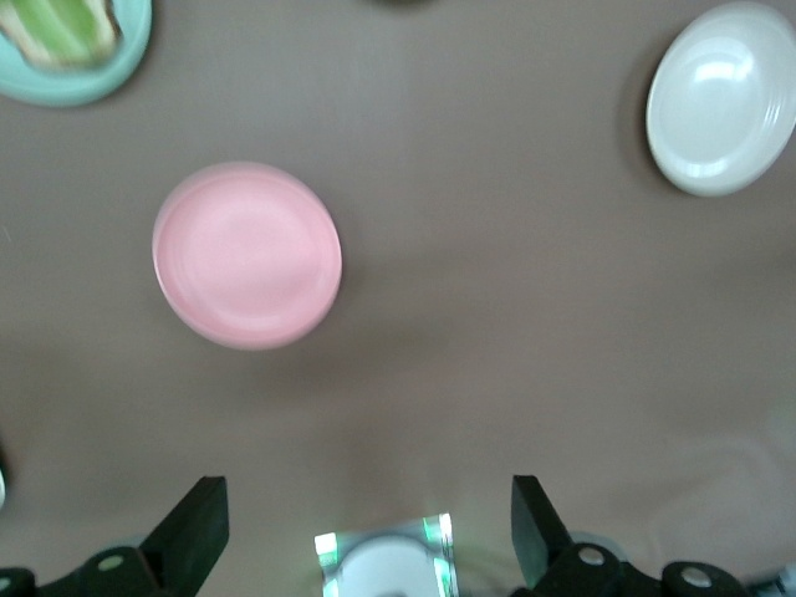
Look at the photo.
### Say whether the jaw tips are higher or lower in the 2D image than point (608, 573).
Higher

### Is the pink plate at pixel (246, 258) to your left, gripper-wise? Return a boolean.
True

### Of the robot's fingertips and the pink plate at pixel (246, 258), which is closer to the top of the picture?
The pink plate at pixel (246, 258)

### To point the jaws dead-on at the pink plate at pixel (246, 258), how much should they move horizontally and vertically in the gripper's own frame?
Left: 16.6 cm and up: 8.0 cm

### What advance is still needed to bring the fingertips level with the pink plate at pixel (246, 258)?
39.0 cm

